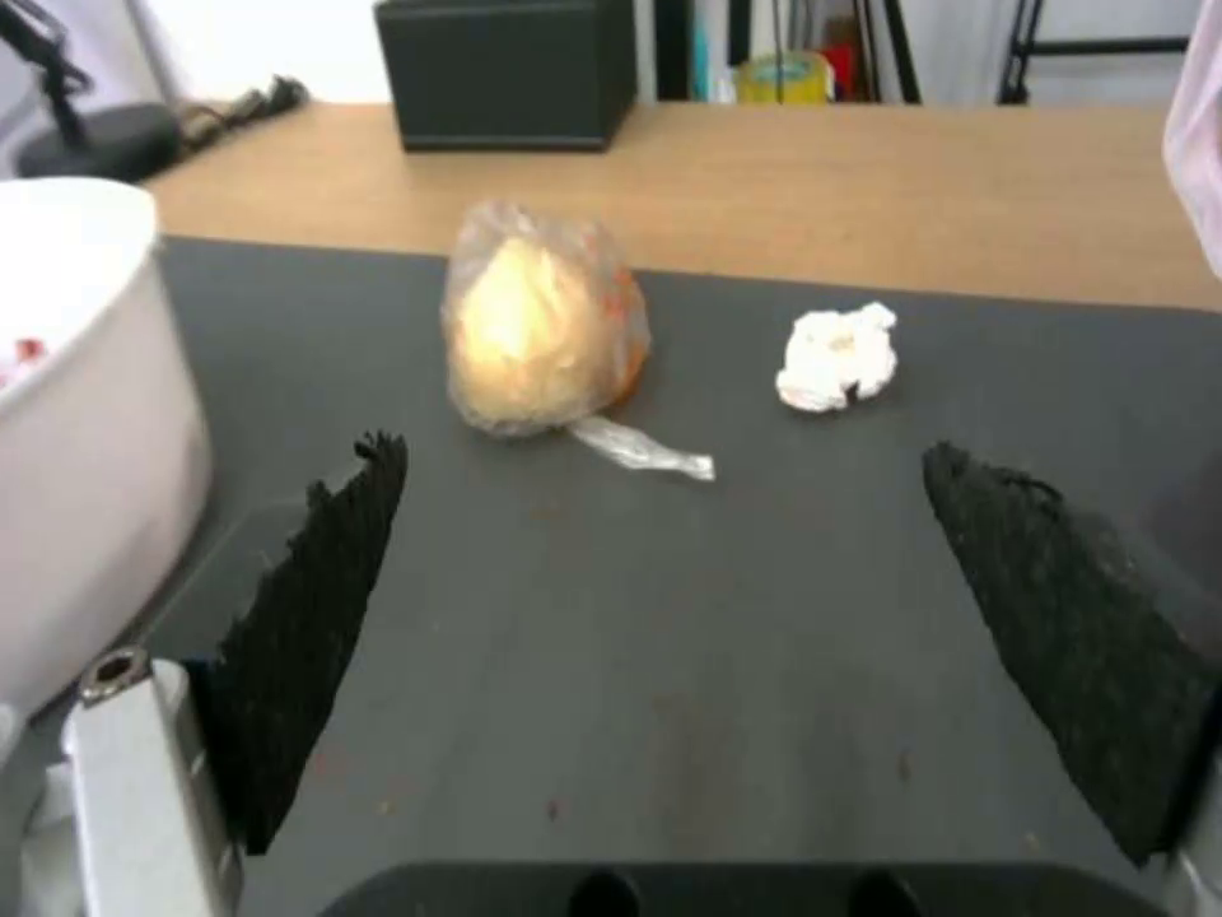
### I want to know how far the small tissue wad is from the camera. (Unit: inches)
~11.3 in

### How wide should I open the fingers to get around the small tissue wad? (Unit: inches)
~1.9 in

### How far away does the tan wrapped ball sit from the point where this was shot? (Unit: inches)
~10.8 in

